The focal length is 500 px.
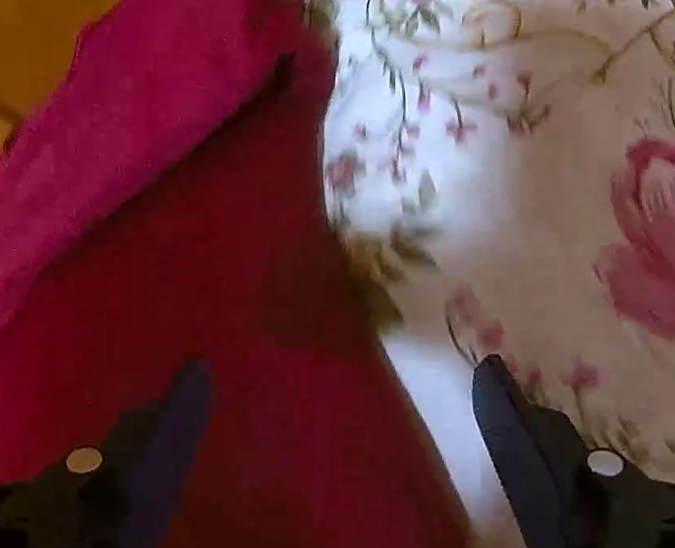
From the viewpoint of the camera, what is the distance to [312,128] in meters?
0.192

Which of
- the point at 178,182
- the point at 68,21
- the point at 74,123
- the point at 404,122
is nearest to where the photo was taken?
the point at 404,122

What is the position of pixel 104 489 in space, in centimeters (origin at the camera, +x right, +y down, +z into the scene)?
(-3.9, 3.7, 7.1)

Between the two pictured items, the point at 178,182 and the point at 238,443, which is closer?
the point at 238,443

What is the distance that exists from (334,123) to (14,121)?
462 millimetres

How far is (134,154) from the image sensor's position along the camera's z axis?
209 millimetres

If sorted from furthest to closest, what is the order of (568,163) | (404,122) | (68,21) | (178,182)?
1. (68,21)
2. (178,182)
3. (404,122)
4. (568,163)

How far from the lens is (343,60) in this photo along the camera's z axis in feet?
0.651

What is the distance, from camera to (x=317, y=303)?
0.159 m

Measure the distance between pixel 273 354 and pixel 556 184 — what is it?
0.334ft

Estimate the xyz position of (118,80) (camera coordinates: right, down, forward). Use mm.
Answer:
(-118, -103, 234)

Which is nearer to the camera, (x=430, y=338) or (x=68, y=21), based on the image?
(x=430, y=338)

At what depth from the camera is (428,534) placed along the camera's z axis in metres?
0.118

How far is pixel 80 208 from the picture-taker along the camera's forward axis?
222mm

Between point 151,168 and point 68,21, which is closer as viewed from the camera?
point 151,168

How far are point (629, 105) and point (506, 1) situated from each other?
71 mm

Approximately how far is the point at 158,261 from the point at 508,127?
145mm

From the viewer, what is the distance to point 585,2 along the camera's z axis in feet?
0.475

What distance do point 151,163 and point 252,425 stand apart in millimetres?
125

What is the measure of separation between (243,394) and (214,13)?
0.170m

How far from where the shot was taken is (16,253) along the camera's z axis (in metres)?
0.250

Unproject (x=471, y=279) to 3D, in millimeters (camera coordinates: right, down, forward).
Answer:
(38, 2, 139)

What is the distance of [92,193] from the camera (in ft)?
0.716
